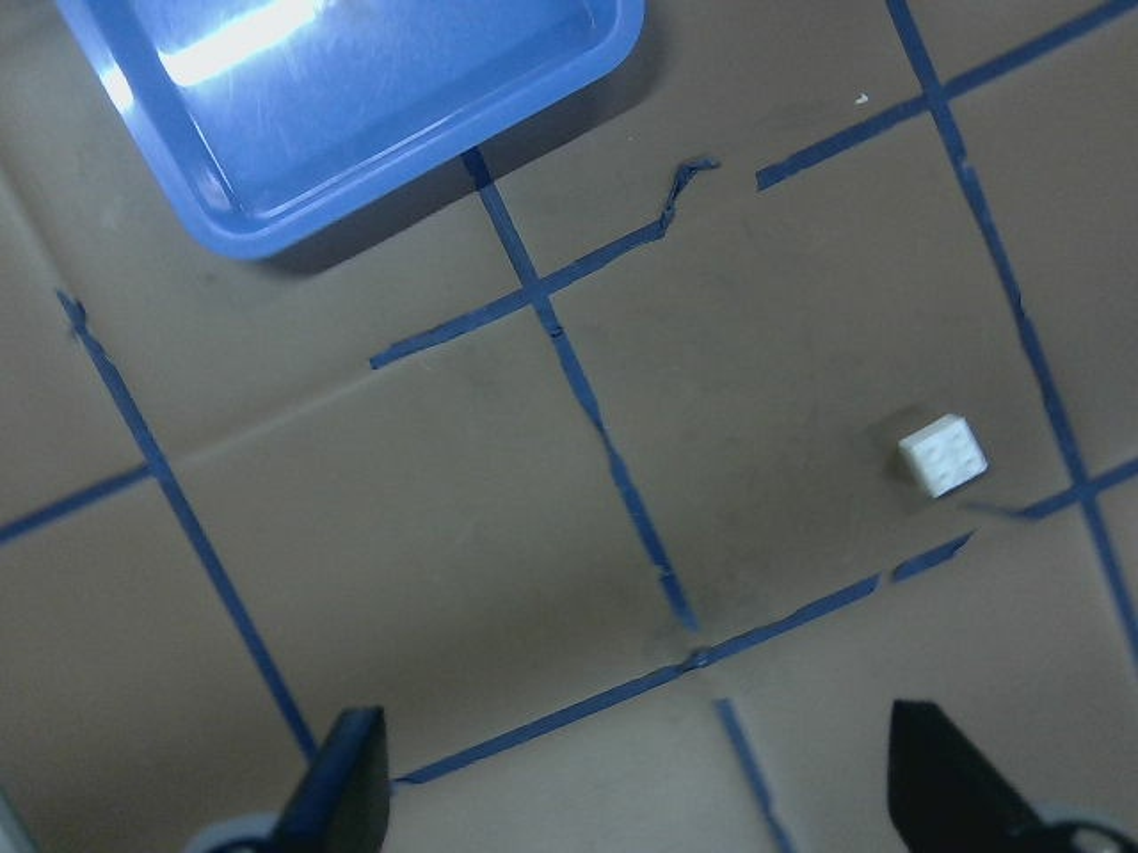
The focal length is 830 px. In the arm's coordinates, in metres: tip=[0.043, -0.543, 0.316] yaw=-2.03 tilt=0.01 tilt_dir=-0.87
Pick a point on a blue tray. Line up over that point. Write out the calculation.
Blue tray: at (274, 114)
Spot straight below the gripper: (592, 472)
Error right in the picture ≈ -0.168 m
Error up in the picture ≈ 0.200 m
Picture right, in the arm's axes = (cos(yaw), sin(yaw)) = (cos(-2.03), sin(-2.03)) = (-0.443, -0.896)
Picture up, in the arm's axes = (-sin(yaw), cos(yaw)) = (0.896, -0.443)
Move = error right × picture right + error up × picture up = -0.168 × (-0.443, -0.896) + 0.200 × (0.896, -0.443) = (0.254, 0.062) m
Goal = tip + move = (0.043, -0.543) + (0.254, 0.062) = (0.297, -0.481) m
Length of the move = √(0.254² + 0.062²) = 0.261 m
Already lined up (within 0.02 m)? 0.261 ≥ 0.02, so no
